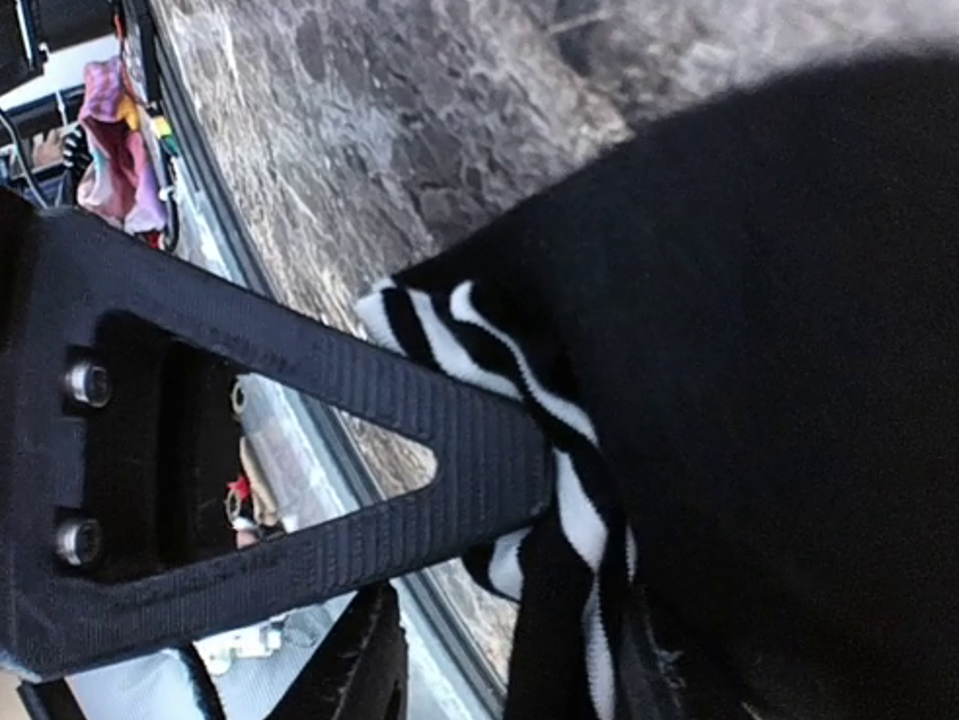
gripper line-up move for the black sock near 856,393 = 3.0 cm right, 5.7 cm up
